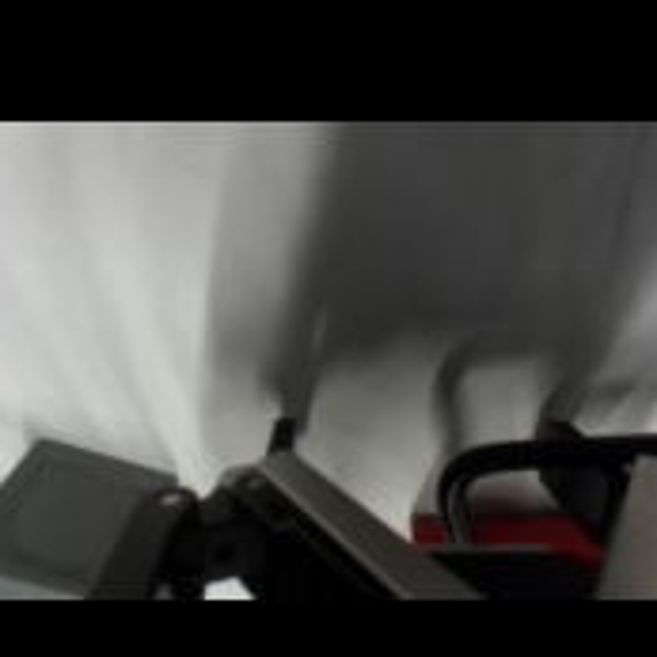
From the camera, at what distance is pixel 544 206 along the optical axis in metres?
0.125

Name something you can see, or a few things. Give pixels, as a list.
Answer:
- black loop handle [537,472]

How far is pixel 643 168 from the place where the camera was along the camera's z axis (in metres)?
0.119

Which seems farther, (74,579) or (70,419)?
(70,419)

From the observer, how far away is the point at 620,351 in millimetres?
144

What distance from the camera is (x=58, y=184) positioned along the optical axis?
0.128 m

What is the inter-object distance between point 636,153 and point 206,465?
0.168 m

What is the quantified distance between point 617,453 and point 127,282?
0.145 metres

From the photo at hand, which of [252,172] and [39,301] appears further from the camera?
[39,301]

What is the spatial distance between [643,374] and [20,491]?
212 mm

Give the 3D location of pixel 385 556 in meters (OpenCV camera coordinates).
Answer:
(0.010, 0.039, 0.075)

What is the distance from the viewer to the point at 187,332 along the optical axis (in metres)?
0.148

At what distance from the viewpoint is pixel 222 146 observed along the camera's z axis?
0.398ft

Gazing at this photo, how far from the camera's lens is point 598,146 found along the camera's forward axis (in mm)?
118

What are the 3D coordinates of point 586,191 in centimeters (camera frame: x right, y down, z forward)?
(6.7, -3.5, 12.3)

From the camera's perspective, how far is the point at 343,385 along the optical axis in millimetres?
155

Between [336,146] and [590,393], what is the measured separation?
114mm

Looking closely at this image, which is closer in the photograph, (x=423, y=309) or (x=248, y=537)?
(x=248, y=537)
